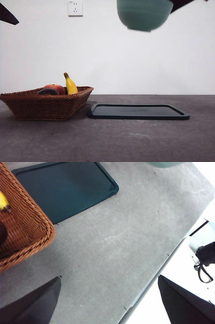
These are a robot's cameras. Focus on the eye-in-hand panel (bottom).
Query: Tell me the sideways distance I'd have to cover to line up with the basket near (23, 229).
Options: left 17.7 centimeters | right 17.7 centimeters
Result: left 17.7 centimeters
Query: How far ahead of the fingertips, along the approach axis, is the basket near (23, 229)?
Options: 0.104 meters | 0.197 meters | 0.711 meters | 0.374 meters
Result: 0.197 meters
